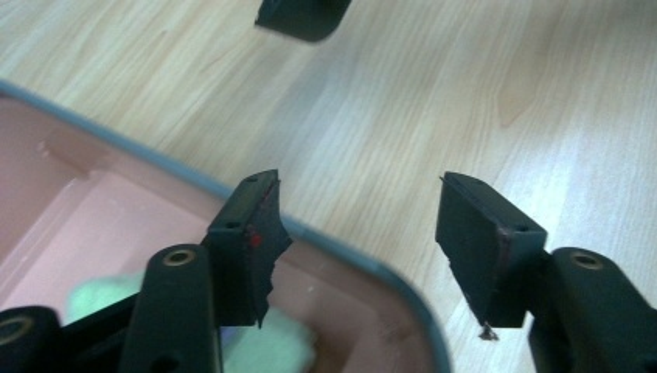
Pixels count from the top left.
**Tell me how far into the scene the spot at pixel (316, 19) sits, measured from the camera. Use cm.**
10.2

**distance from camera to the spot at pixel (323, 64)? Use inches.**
10.2

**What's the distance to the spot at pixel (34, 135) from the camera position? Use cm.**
19.9

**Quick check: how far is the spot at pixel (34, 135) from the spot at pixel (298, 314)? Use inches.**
7.4

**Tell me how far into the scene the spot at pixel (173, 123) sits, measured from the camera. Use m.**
0.253

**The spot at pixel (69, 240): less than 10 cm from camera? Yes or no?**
no

